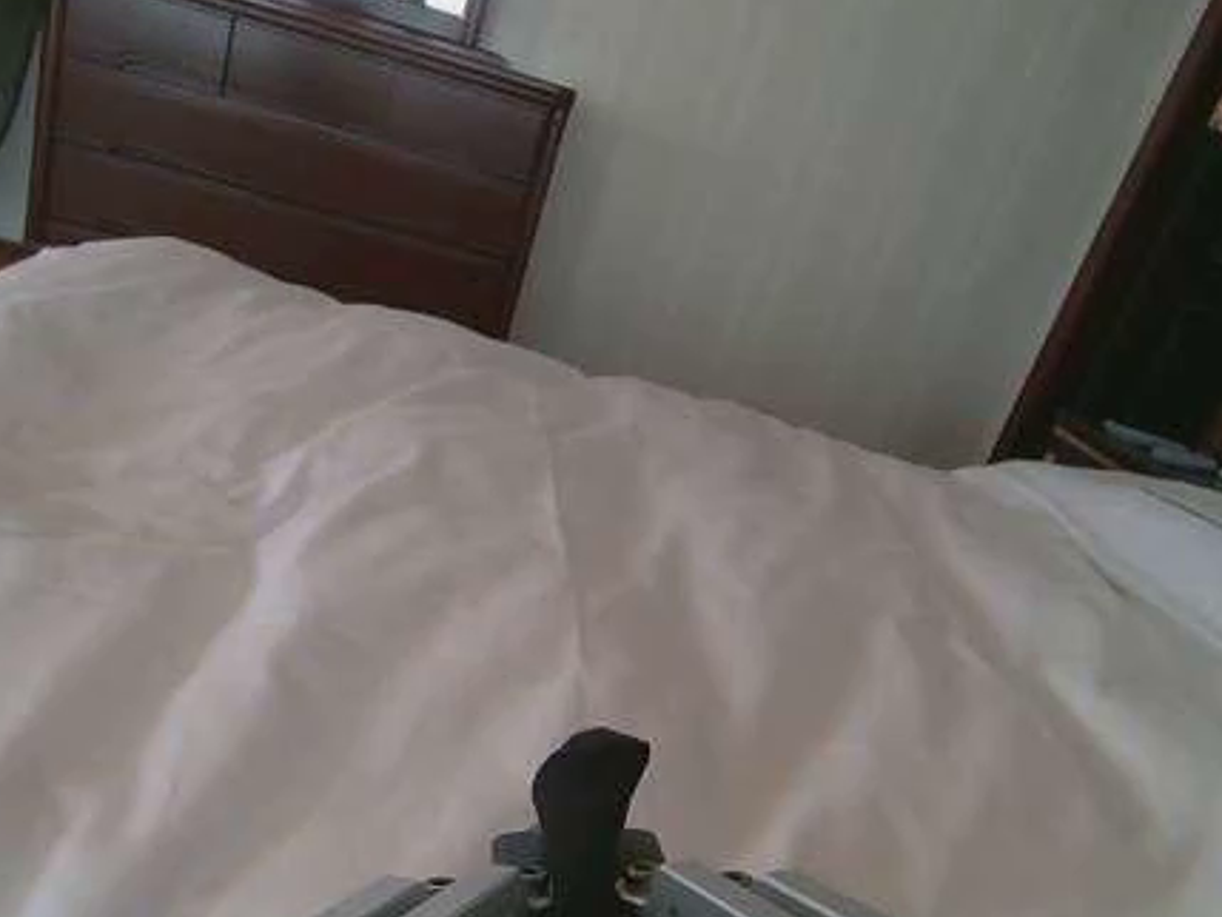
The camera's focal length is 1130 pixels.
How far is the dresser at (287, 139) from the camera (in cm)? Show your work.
Actual size ≈ 113.1 cm
Endpoints: (43, 89), (545, 193)
Size in pixels = √((545 - 43)² + (193 - 89)²) = 513 px
Distance from the camera = focal length × actual size / size in pixels = 1130 × 113.1 / 513 = 249.1 cm
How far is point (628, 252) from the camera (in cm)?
314.0
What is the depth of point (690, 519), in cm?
87.5
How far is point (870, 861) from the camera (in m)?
0.523
